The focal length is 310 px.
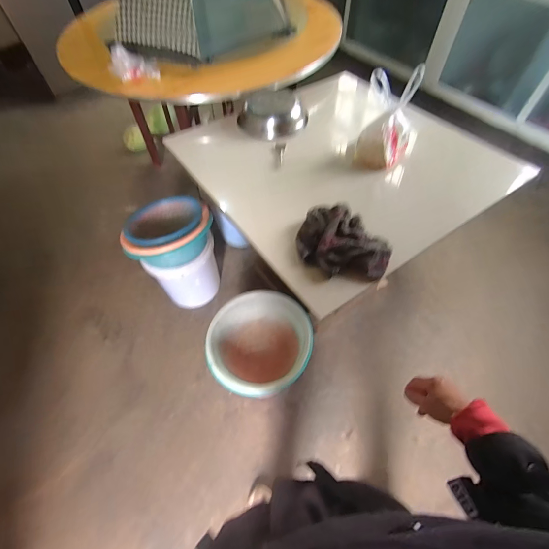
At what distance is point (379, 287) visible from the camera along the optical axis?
4.712 feet

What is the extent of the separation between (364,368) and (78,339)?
126.8 cm

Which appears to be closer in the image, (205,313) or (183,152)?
(183,152)

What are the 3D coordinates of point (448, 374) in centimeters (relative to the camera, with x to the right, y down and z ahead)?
(72.7, 42.1, 129.1)

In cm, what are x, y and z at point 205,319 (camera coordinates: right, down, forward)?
(-31.3, 20.3, 138.3)

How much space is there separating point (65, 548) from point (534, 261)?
87.60 inches

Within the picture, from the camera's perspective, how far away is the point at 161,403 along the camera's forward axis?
1.212 meters

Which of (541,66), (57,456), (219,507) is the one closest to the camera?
(219,507)

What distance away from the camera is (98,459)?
1112 millimetres

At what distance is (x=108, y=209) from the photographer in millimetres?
1843

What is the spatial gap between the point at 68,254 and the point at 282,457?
1464 mm

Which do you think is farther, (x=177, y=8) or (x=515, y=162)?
(x=177, y=8)

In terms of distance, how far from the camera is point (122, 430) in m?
1.165

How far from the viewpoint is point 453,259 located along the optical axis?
1507 mm

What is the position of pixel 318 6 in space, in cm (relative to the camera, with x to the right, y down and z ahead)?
(18.9, -115.8, 132.9)

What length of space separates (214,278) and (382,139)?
885mm

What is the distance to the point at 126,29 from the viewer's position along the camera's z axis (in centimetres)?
106.0

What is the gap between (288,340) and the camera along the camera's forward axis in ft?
3.576

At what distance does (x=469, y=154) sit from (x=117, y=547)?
170.8cm

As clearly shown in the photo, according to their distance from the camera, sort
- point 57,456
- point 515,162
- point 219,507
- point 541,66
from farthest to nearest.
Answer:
point 541,66 → point 57,456 → point 219,507 → point 515,162

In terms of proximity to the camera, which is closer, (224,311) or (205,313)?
(224,311)

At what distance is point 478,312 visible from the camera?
1.370m

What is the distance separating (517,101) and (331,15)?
1.281 meters
